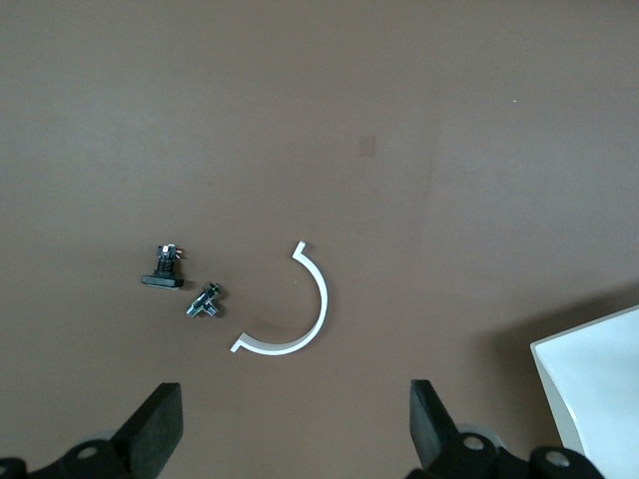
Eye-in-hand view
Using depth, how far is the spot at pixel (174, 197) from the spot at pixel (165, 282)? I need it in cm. Roughly 12.6 centimetres in a straight line.
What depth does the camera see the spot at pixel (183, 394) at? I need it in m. Its depth is about 0.598 metres.
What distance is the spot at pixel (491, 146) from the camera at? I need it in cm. It's about 53.9 centimetres away.
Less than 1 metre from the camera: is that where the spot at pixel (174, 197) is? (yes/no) yes
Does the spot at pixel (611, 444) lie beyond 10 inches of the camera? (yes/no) yes
